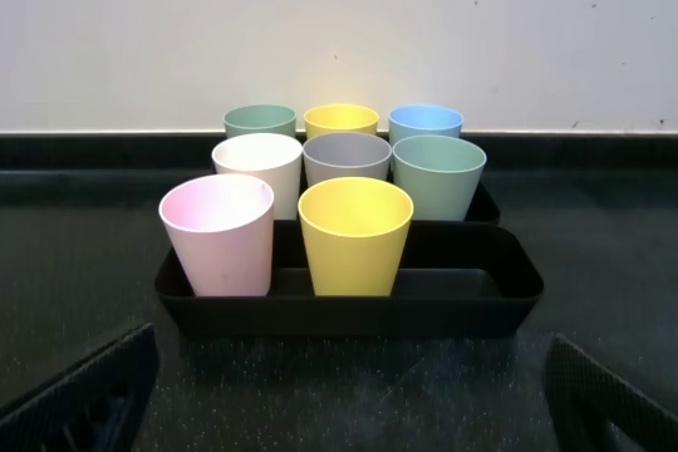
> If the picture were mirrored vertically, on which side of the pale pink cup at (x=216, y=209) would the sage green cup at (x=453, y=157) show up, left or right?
right
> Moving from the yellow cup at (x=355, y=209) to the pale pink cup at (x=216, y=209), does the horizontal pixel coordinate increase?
no
